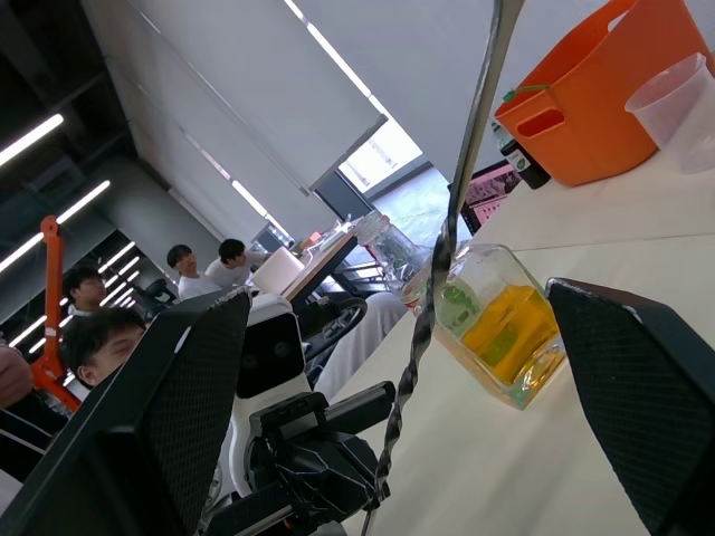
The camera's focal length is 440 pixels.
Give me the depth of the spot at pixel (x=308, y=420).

9.0 in

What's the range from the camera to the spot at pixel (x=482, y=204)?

44.7 in

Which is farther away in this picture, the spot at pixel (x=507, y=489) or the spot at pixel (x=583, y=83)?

the spot at pixel (x=583, y=83)

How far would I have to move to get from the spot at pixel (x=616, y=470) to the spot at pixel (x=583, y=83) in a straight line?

20.8 in

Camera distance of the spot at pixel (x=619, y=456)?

3.1 in

